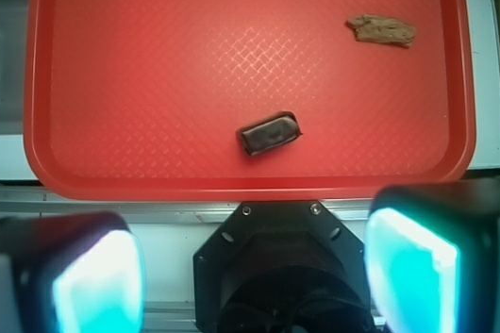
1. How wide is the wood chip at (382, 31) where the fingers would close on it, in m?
0.026 m.
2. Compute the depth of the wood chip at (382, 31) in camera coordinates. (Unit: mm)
292 mm.
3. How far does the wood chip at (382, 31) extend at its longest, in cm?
6.5 cm.
